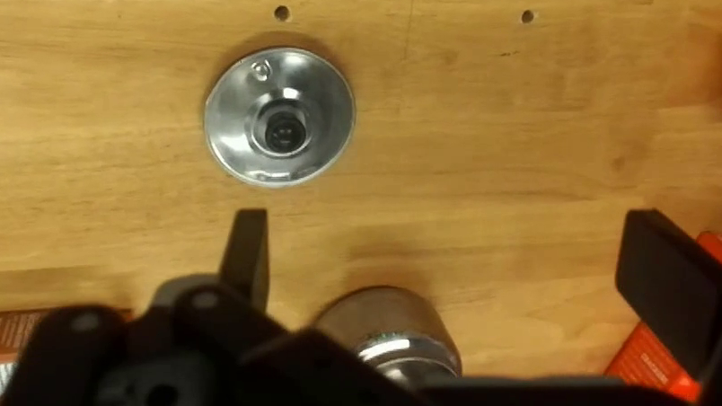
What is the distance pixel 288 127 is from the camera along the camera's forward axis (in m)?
0.393

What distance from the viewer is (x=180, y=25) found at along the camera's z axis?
368 mm

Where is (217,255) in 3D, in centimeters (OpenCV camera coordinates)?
(-10.1, 3.7, 46.0)

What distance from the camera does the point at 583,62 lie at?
45.2cm

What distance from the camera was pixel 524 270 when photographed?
54.6 centimetres

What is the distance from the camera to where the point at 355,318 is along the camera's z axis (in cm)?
48.9

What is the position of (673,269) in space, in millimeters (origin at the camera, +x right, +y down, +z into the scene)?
(65, 14, 142)

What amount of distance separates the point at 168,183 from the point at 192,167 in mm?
19

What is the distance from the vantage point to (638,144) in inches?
19.85

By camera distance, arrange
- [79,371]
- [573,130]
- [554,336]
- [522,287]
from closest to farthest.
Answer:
[79,371], [573,130], [522,287], [554,336]

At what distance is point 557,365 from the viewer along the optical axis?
0.622 metres

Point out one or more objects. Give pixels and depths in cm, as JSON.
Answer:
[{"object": "teapot", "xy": [393, 332], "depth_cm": 46.8}]

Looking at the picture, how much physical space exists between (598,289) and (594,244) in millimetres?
52

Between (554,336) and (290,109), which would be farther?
(554,336)

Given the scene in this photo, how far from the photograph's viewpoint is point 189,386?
0.115 metres

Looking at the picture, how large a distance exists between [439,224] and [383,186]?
5.9 centimetres

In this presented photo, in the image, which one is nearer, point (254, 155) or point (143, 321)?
point (143, 321)

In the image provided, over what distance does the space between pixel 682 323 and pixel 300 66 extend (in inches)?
11.42
